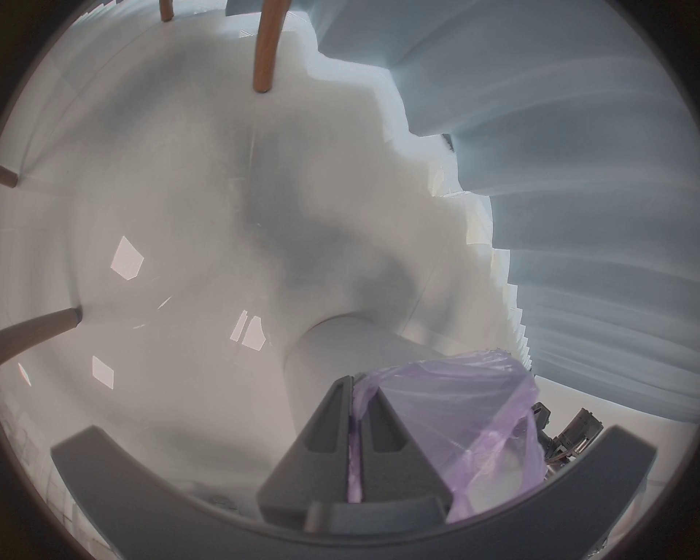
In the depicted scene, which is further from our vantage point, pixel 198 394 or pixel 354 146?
pixel 354 146

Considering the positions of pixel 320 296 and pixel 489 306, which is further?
pixel 489 306

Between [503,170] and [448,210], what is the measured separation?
0.15m

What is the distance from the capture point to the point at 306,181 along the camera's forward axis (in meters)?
0.24

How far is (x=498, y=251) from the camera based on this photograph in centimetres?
52.5

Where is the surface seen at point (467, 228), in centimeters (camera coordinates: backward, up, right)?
(-42.0, 13.1, 29.7)

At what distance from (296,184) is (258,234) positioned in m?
0.09

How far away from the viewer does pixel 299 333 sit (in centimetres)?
26.1

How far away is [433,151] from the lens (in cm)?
33.7

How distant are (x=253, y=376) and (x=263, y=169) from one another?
28.3 cm

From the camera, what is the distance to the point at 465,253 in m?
0.42

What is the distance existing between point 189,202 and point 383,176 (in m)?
0.29

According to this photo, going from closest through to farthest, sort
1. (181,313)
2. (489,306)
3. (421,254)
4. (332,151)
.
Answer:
(181,313)
(332,151)
(421,254)
(489,306)

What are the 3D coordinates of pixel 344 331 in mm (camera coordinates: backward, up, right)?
(-245, -67, -7)

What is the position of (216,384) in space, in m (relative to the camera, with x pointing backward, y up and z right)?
(-0.210, -0.145, -0.187)

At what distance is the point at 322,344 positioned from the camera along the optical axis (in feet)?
0.74

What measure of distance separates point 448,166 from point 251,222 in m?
0.43

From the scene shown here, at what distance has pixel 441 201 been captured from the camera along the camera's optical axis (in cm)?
36.3

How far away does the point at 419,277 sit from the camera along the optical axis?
35.7 centimetres

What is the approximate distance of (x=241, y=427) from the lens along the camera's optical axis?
22.6 cm

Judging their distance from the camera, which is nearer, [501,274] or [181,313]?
[181,313]

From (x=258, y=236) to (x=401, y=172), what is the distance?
0.27 m

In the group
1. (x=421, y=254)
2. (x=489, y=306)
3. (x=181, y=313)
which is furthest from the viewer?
(x=489, y=306)
